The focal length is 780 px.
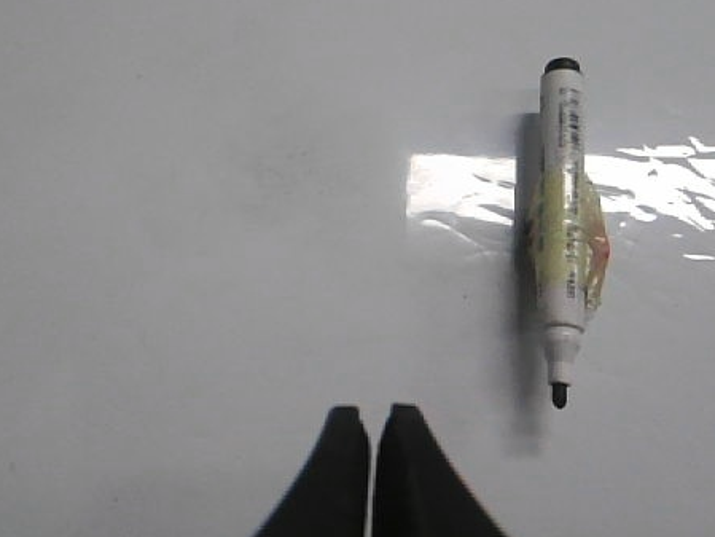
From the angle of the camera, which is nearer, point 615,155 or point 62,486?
point 62,486

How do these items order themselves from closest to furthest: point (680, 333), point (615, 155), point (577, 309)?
1. point (577, 309)
2. point (680, 333)
3. point (615, 155)

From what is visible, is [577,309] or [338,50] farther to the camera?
[338,50]

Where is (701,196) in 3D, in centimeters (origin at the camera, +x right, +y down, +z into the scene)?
(13.1, -2.7, 29.7)

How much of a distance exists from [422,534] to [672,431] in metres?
0.21

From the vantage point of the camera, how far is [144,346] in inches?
10.74

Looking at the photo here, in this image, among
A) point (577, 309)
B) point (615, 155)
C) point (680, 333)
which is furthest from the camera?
point (615, 155)

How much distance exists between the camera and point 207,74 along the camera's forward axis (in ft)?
1.02

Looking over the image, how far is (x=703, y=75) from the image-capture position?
314mm

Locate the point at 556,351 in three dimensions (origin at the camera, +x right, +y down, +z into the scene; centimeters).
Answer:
(6.4, 2.7, 25.3)

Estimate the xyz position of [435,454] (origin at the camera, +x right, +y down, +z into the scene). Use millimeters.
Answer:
(10, 23, 98)

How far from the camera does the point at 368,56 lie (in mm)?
314

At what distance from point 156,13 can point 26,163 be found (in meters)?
0.08

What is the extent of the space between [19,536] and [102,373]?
5.4 centimetres

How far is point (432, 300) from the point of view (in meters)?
0.28

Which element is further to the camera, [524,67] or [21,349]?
[524,67]

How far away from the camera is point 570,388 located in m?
0.27

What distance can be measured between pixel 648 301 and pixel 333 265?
0.376 ft

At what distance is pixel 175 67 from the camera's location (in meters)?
0.31

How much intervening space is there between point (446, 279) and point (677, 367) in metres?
0.09

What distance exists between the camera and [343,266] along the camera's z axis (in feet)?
0.93

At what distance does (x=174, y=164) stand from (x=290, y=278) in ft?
0.21

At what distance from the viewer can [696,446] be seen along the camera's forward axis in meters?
0.27
